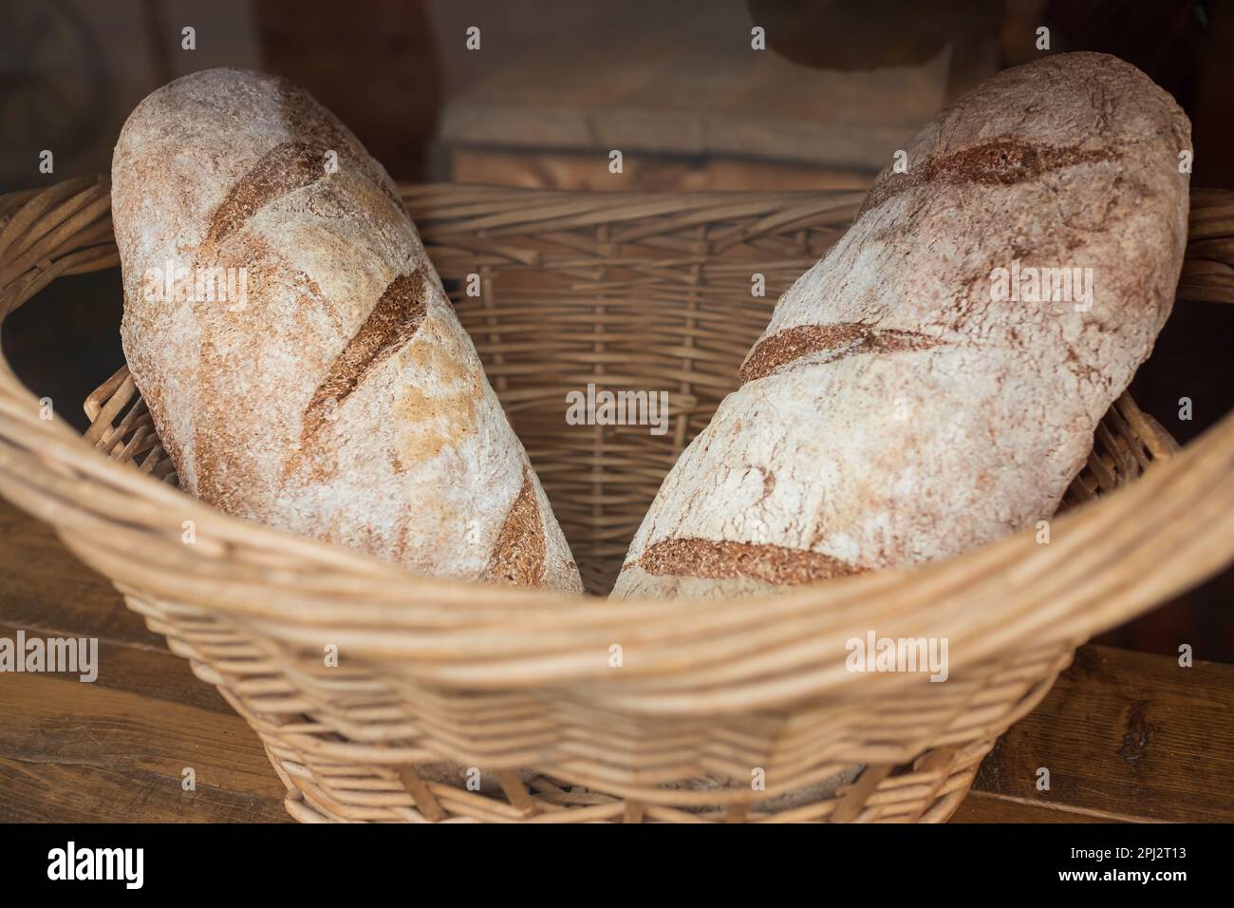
Operator: 300mm: is the crusty bread loaf at (939, 345) wider than that?
(a) Yes
(b) No
Robot: (b) No
Operator: Depth to the crusty bread loaf at (939, 345), please.
(a) 800mm
(b) 556mm
Robot: (b) 556mm
